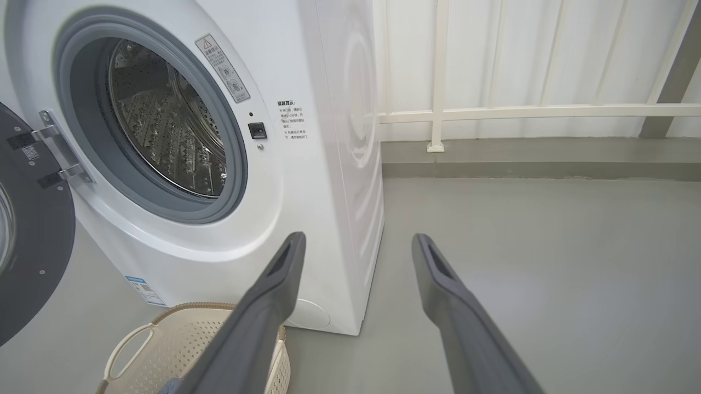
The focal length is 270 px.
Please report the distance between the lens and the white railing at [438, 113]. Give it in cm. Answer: Its depth is about 103.0cm.
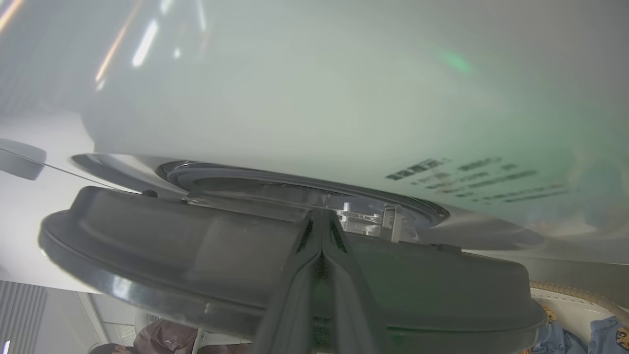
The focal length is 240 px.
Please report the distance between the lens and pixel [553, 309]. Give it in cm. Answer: Its depth is about 37.2cm.
